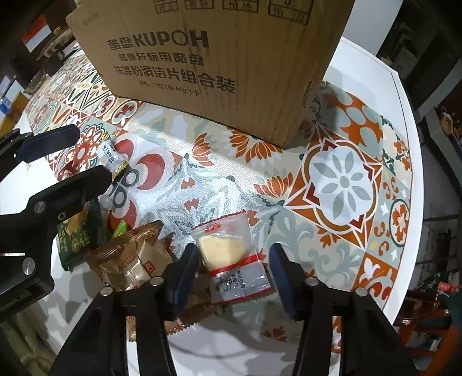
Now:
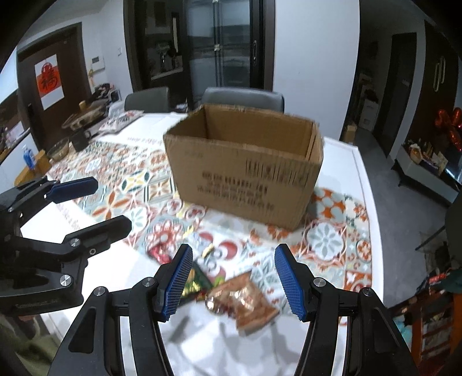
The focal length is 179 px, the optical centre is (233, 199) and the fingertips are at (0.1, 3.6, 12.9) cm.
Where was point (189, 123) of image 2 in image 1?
out of view
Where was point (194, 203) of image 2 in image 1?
[128, 98]
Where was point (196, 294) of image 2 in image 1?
[86, 251]
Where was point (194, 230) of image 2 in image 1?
[114, 138]
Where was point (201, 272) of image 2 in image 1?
[100, 210]
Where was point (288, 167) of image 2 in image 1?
out of view
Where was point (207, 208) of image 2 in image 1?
[142, 101]
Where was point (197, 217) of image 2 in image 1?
[124, 117]
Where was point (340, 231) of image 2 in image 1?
[372, 173]
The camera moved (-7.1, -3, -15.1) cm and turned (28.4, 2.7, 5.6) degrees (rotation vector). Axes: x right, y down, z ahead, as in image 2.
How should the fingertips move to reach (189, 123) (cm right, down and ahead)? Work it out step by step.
In image 1: out of view, so can't triangulate
Depth by eye ≈ 30.6 cm
Right of the camera ≈ -8.3 cm
Down from the camera ≈ -14.1 cm
From the fingertips = (right, down, depth) − fingertips = (-8.3, -14.1, 30.6) − (0.1, 3.6, 12.9) = (-8.4, -17.7, 17.7) cm
If I closed now, would that point be between the fingertips? no
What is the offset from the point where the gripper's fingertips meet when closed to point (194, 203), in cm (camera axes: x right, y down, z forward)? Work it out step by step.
In image 1: (128, 98)
Lens distortion: too large to triangulate
Depth by eye ≈ 34.6 cm
Right of the camera ≈ -7.7 cm
Down from the camera ≈ 0.9 cm
From the fingertips = (right, down, depth) − fingertips = (-7.7, 0.9, 34.6) − (0.1, 3.6, 12.9) = (-7.8, -2.7, 21.7) cm
If I closed now, would that point be between the fingertips? no
